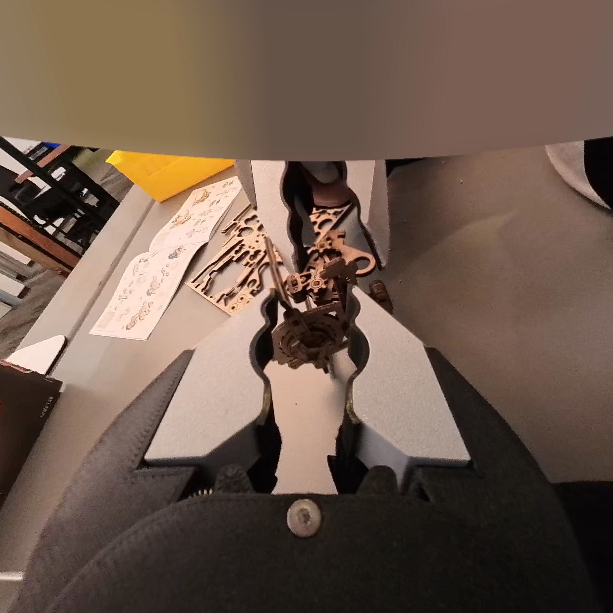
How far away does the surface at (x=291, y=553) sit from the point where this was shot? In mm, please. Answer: 45
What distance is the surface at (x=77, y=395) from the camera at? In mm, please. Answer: 324
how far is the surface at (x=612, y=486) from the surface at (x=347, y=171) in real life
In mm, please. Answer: 181
